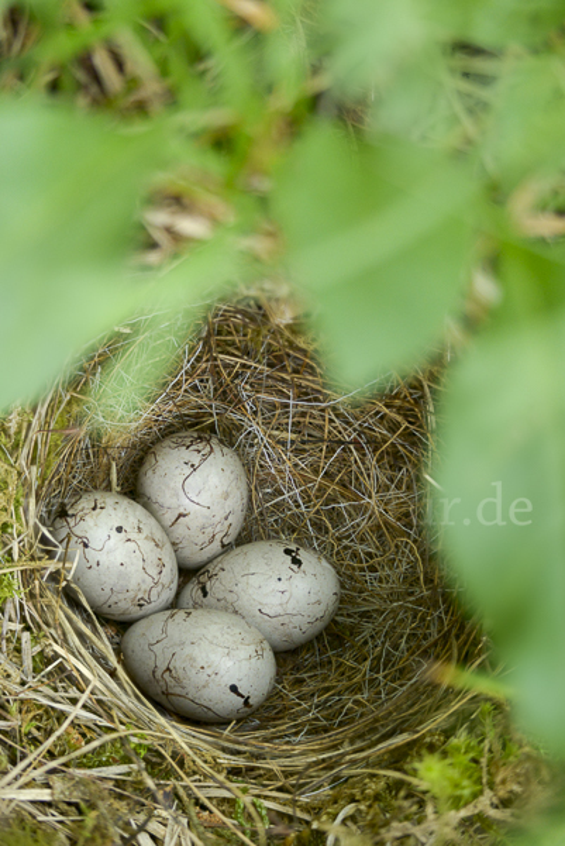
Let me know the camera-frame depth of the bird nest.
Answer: 131 millimeters
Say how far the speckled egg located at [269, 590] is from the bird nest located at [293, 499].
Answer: 18 millimeters
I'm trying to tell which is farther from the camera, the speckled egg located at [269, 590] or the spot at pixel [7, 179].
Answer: the speckled egg located at [269, 590]
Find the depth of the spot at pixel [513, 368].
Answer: 54 millimeters
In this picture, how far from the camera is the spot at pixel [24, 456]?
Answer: 108 millimeters
